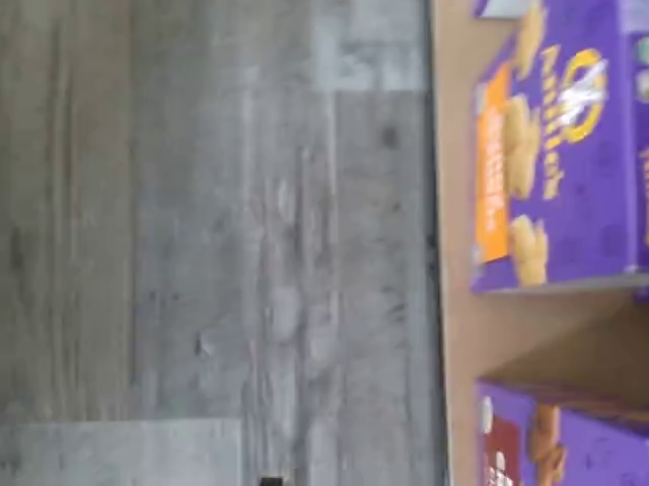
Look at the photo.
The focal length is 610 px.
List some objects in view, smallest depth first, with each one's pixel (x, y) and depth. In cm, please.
- purple snack box: [562, 115]; 24.8 cm
- purple snack box: [532, 435]; 28.5 cm
- brown shelf: [483, 334]; 39.0 cm

